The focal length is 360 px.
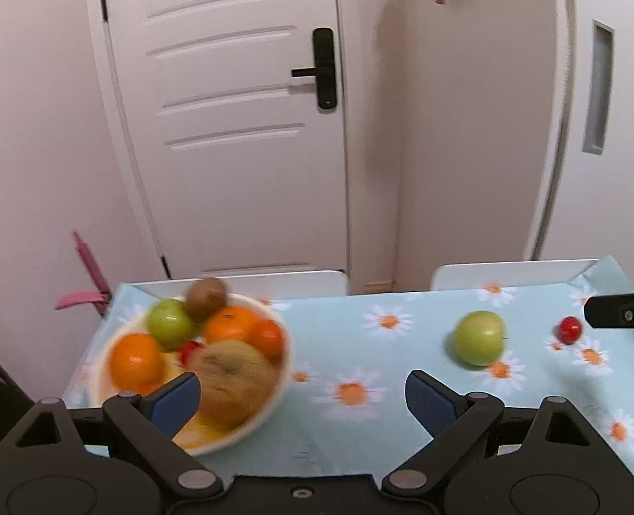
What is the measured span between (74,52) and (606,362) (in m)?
1.440

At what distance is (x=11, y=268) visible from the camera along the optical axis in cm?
61.0

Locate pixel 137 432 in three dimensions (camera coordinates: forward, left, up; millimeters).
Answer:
(70, 43, -41)

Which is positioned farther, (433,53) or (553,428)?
(433,53)

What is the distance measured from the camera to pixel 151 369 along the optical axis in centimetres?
28.9

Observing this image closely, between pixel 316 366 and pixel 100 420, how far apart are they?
0.896 ft

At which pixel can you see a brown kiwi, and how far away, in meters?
(208, 292), 0.323 meters

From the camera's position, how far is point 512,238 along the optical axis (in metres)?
0.517

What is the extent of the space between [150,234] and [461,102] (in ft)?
3.933

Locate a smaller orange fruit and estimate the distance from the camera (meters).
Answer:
(268, 338), 0.299 meters

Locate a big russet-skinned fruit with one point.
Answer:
(236, 385)

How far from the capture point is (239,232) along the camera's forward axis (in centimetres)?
135.6

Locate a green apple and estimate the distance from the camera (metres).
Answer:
(169,323), 0.329 metres

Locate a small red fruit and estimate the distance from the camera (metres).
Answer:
(570, 330), 0.324 metres

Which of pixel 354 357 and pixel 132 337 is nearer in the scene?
pixel 132 337

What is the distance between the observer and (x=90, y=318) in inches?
37.12

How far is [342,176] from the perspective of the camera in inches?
49.03

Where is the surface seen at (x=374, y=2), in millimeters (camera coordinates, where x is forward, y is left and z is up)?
(914, -187, 816)

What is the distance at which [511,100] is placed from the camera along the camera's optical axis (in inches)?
18.12

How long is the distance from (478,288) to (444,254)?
0.474m

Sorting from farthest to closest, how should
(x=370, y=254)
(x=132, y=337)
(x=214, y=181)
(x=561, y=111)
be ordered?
(x=370, y=254), (x=214, y=181), (x=561, y=111), (x=132, y=337)

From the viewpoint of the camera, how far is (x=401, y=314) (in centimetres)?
39.0
